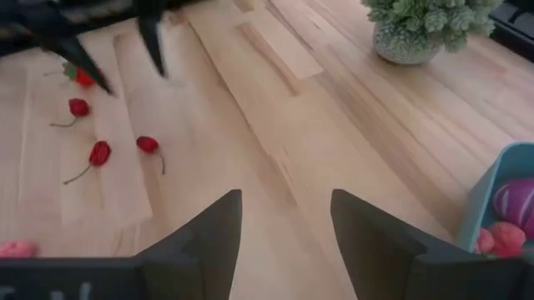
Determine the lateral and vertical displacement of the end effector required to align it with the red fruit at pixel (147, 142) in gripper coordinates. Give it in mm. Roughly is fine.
150 mm left, 47 mm down
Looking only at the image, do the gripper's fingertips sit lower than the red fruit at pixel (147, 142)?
yes
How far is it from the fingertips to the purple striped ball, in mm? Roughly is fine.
roughly 236 mm
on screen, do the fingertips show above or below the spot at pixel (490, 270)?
above
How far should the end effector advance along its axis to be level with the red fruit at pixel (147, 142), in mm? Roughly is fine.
roughly 207 mm
